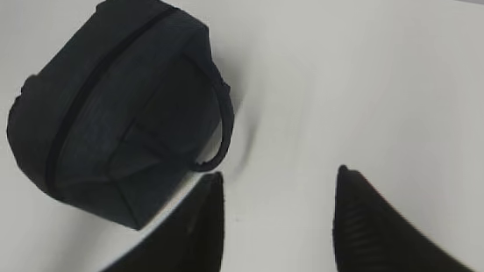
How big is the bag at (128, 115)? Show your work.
Real size: about 19.5 cm
Opposite edges: (52, 196), (207, 32)
Apparent size = sqrt((207 - 52)^2 + (196 - 32)^2) = 226 px
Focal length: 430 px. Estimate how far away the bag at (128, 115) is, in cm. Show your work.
Depth = focal length * real size / apparent size = 430 * 19.5 / 226 = 37.1 cm
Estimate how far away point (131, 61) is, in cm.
36.5
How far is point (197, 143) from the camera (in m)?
0.48
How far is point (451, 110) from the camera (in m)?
0.59
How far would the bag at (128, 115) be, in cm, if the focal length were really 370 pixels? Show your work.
Depth = focal length * real size / apparent size = 370 * 19.5 / 226 = 31.9 cm
